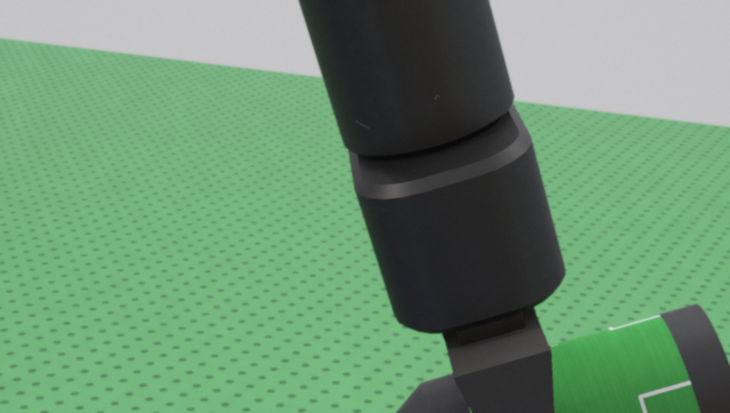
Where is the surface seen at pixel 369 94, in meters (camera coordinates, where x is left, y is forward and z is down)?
(-0.002, 0.460, -0.036)

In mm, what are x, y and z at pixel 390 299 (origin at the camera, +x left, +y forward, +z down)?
(-8, 478, 31)

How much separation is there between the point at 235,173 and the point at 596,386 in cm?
357.5

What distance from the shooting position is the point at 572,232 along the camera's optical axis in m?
3.591

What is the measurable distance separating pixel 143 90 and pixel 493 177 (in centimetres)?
466.7

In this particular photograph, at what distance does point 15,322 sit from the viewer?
2976mm

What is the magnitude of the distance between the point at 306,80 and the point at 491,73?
15.683 ft

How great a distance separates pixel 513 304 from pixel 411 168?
2.16 inches

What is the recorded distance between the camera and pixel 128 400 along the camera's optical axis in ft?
8.613

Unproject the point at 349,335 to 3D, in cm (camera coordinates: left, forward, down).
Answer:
(3.1, 293.7, 26.4)

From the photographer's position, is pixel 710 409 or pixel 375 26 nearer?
pixel 375 26

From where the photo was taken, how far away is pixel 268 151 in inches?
168.43

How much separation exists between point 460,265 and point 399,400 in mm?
2213

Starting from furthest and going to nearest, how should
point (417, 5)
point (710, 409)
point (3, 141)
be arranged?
point (3, 141), point (710, 409), point (417, 5)

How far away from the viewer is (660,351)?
514 millimetres

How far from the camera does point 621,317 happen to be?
305.4 centimetres

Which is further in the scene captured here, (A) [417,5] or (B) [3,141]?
(B) [3,141]

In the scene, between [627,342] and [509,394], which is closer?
[509,394]

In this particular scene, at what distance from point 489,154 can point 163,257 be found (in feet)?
9.734

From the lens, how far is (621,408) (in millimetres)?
506

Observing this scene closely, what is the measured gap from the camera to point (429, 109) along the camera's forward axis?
458 mm

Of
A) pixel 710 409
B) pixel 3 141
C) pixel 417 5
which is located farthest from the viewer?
pixel 3 141

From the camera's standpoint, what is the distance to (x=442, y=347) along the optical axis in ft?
9.461
